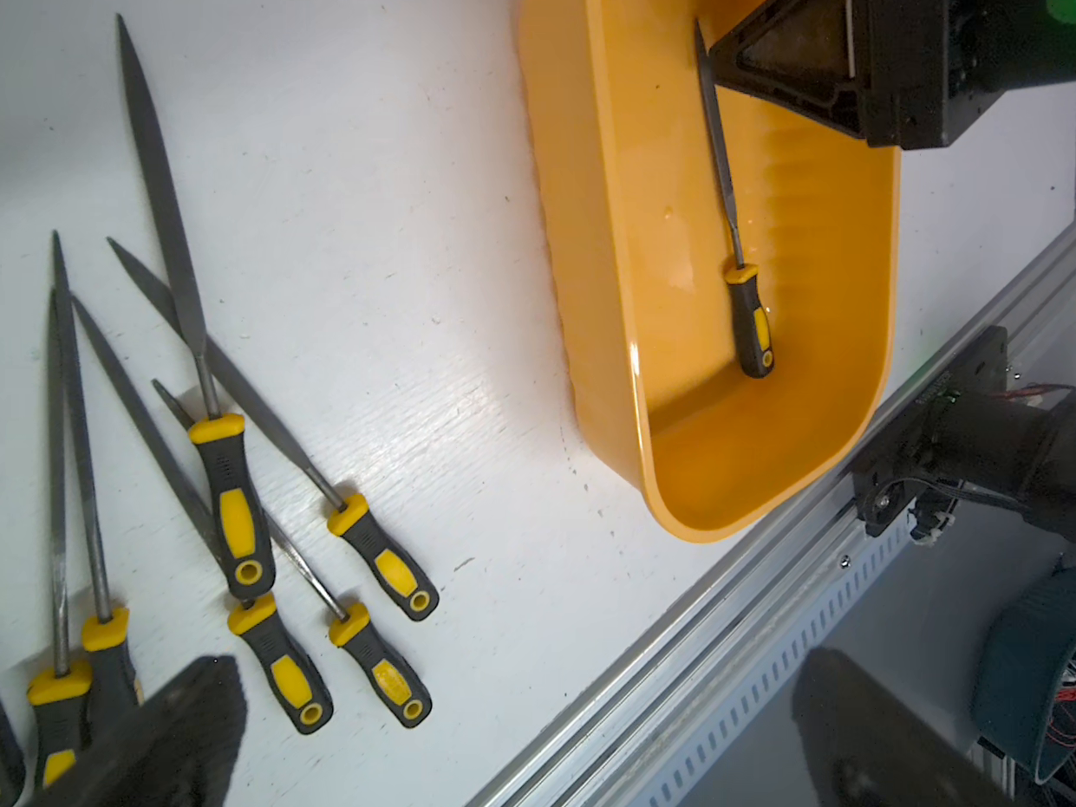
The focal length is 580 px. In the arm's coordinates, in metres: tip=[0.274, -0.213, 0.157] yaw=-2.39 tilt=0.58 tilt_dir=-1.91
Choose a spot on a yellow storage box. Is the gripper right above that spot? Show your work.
Yellow storage box: pixel (600, 198)
Going straight down, the gripper lands at: (327, 414)
Gap right in the image ~ 0.082 m
Gap up in the image ~ 0.074 m
Image right, in the arm's axes = (cos(yaw), sin(yaw)) = (cos(-2.39), sin(-2.39)) = (-0.731, -0.683)
Image up, in the arm's axes = (-sin(yaw), cos(yaw)) = (0.683, -0.731)
Move = gap right * image right + gap up * image up = 0.082 * (-0.731, -0.683) + 0.074 * (0.683, -0.731) = (-0.009, -0.110) m
Target = tip + move = (0.274, -0.213) + (-0.009, -0.110) = (0.265, -0.323) m
Distance to move = sqrt((-0.009)**2 + (-0.110)**2) = 0.110 m
Lined up (within 0.02 m)? 0.110 >= 0.02, so no
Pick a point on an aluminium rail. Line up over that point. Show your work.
Aluminium rail: pixel (736, 631)
Going straight down, the gripper lands at: (327, 414)
Gap right in the image ~ 0.252 m
Gap up in the image ~ -0.185 m
Image right, in the arm's axes = (cos(yaw), sin(yaw)) = (cos(-2.39), sin(-2.39)) = (-0.731, -0.683)
Image up, in the arm's axes = (-sin(yaw), cos(yaw)) = (0.683, -0.731)
Move = gap right * image right + gap up * image up = 0.252 * (-0.731, -0.683) + (-0.185) * (0.683, -0.731) = (-0.311, -0.037) m
Target = tip + move = (0.274, -0.213) + (-0.311, -0.037) = (-0.037, -0.250) m
Distance to move = sqrt((-0.311)**2 + (-0.037)**2) = 0.313 m
Lined up to begin with (within 0.02 m)? 0.313 >= 0.02, so no
